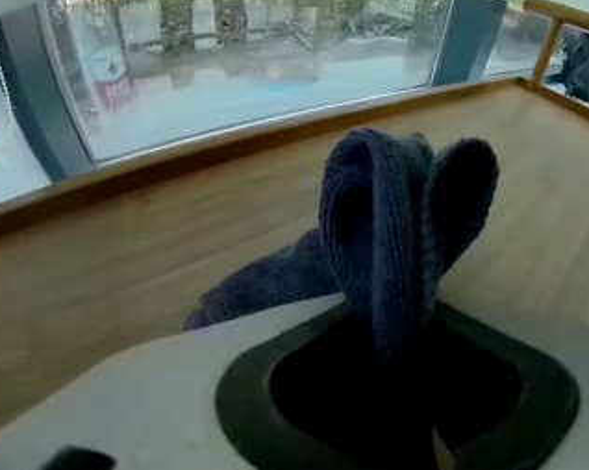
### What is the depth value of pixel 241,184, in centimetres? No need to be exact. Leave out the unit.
18

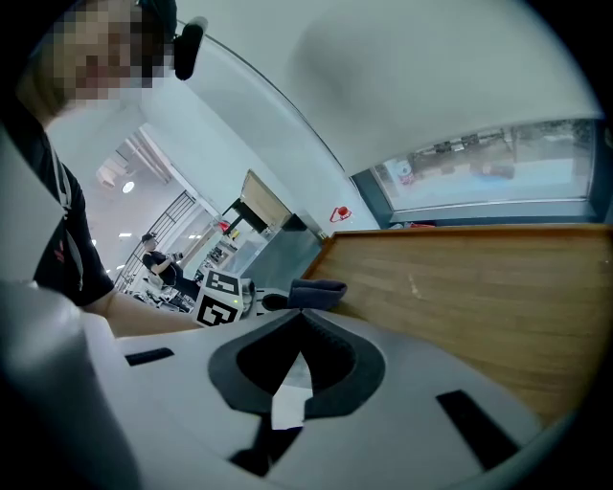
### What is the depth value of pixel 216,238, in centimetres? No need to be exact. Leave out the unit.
168

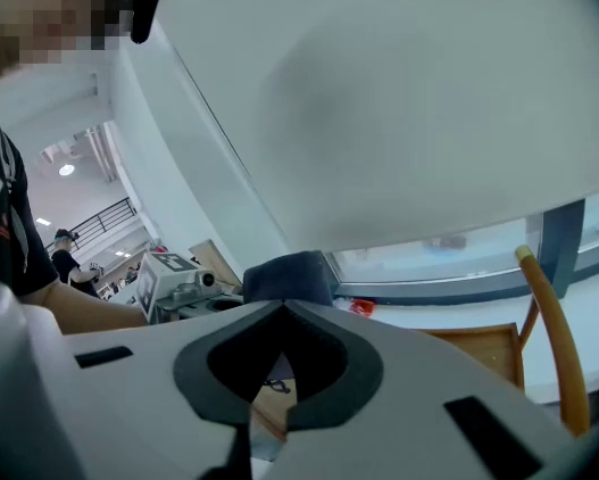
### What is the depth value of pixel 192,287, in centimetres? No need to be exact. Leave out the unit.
19

